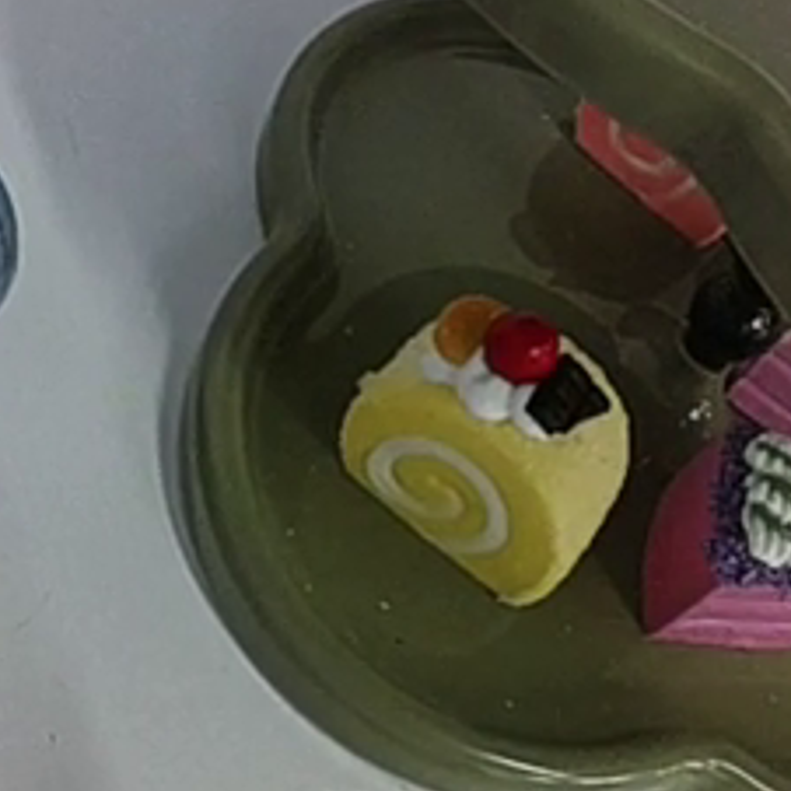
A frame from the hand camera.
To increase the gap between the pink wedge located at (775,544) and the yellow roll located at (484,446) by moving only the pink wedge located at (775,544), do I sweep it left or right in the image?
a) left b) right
b)

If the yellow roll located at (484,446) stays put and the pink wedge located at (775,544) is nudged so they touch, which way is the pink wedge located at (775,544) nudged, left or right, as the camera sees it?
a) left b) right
a)

